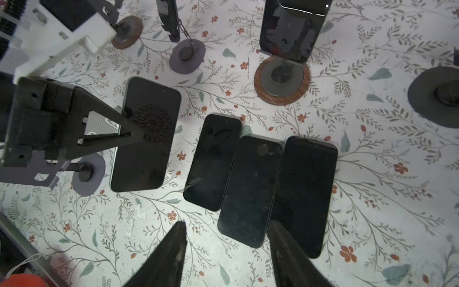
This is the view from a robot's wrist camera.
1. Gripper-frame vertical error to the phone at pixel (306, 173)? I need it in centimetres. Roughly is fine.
6 down
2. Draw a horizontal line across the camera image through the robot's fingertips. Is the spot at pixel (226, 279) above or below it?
below
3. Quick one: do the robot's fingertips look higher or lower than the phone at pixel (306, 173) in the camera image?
lower
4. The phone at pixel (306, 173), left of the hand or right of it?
right
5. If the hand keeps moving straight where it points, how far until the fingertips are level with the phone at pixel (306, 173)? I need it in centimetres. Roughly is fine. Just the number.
12
